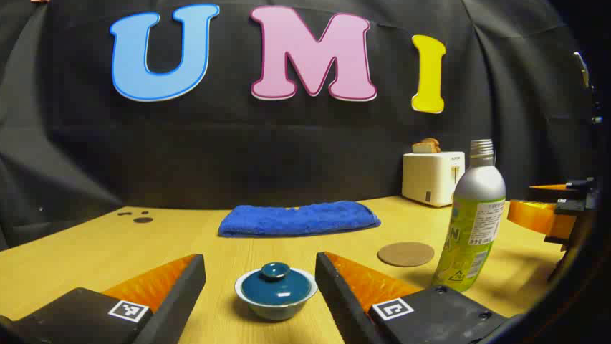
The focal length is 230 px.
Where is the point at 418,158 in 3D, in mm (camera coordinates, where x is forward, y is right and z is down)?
(630, 343, -39)

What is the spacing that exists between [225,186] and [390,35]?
0.743 meters

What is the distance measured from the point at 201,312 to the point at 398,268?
245mm

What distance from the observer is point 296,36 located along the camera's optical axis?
1.689 ft

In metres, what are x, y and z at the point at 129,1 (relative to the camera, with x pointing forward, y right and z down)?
(0.332, -0.480, -0.571)

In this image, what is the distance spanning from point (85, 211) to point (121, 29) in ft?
2.133

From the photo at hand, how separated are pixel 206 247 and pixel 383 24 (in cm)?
83.3

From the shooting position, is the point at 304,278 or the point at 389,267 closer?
the point at 304,278

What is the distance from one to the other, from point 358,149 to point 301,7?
50.0 centimetres

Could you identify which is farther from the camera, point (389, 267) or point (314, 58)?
point (314, 58)

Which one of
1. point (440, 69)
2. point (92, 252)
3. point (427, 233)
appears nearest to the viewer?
point (92, 252)

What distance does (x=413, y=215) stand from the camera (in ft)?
1.651

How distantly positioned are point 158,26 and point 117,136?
0.375 meters

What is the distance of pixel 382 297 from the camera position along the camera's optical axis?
87 millimetres

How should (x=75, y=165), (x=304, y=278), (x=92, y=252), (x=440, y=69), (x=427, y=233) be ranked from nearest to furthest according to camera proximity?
(x=304, y=278)
(x=92, y=252)
(x=427, y=233)
(x=75, y=165)
(x=440, y=69)

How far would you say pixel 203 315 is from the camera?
6.53 inches

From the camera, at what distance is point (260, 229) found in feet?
1.304

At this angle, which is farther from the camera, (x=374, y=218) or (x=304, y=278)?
(x=374, y=218)

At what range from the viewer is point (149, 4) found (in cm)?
36.3

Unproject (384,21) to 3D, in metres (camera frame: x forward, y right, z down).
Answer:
(0.567, 0.293, -0.532)

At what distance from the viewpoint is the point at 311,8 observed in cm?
50.5

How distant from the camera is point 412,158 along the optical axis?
662mm

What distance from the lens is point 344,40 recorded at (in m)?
0.549
